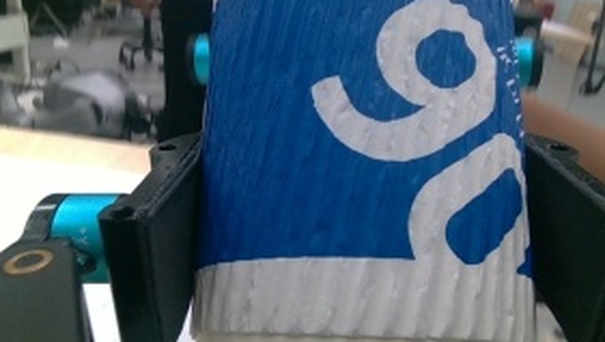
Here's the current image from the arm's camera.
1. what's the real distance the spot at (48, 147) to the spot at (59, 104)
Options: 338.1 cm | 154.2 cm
154.2 cm
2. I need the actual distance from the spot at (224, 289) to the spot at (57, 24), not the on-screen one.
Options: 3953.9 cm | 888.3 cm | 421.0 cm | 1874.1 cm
421.0 cm
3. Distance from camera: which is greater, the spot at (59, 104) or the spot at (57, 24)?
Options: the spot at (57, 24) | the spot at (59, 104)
the spot at (57, 24)
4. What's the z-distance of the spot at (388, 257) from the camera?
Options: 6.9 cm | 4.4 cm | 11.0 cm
6.9 cm
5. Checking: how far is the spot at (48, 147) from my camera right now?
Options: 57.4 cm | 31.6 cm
57.4 cm
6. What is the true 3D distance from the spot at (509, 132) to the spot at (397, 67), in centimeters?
2.2 cm
